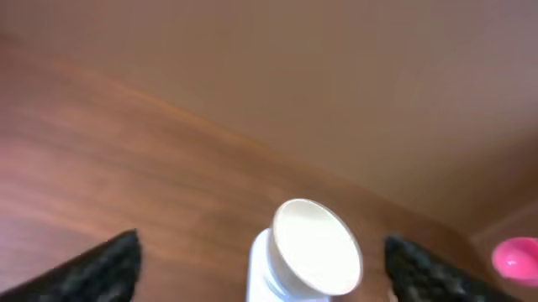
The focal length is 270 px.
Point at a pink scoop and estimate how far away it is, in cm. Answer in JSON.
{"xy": [514, 258], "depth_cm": 47.6}
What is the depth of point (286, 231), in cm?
49.3
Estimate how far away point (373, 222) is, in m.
0.746
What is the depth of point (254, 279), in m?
0.427
